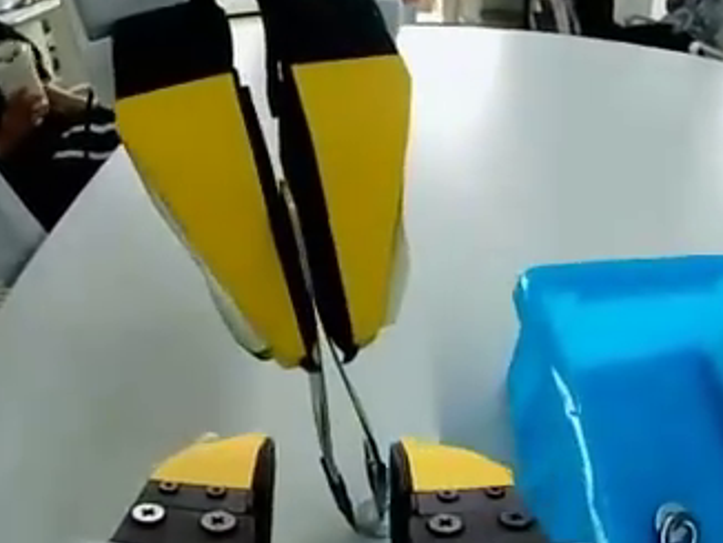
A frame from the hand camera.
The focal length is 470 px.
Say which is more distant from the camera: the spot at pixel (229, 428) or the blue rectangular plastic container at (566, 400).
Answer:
The spot at pixel (229, 428).
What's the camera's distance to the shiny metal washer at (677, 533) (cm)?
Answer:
11.6 cm.
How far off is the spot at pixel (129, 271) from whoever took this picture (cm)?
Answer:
22.8 cm.
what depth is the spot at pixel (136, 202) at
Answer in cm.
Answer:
27.7 cm.
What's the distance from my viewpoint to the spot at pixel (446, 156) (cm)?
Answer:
31.4 cm.
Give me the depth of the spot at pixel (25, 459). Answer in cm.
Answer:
14.2 cm.
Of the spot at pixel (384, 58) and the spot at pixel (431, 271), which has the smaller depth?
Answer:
The spot at pixel (384, 58).
